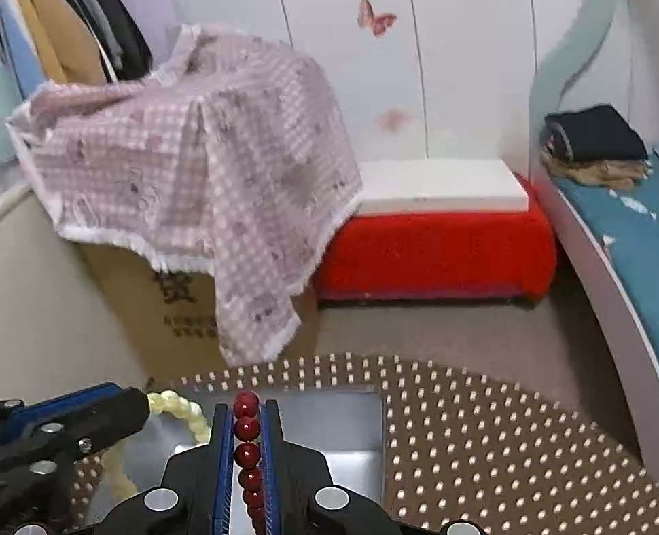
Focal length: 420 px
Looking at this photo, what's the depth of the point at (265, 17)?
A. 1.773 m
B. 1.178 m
B
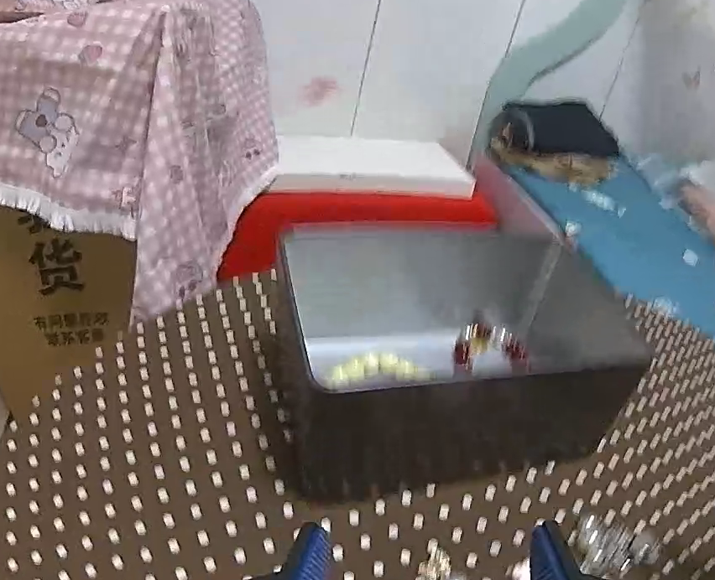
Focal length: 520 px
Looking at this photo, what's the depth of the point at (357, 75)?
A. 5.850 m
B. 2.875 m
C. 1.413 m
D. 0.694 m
C
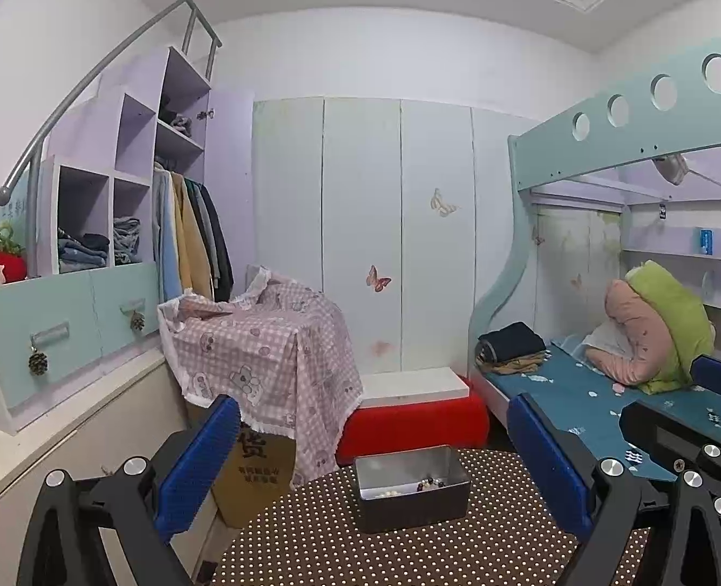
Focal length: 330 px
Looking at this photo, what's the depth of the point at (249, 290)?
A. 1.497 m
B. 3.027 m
A
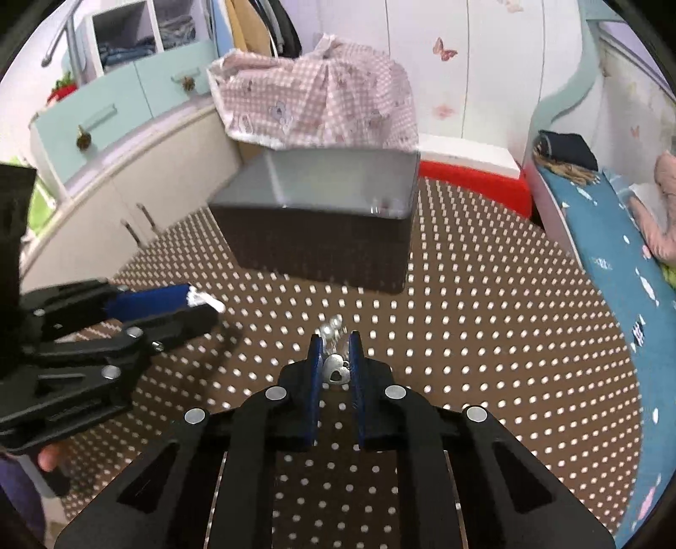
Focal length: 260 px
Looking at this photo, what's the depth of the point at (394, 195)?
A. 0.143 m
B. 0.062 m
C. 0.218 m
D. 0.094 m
A
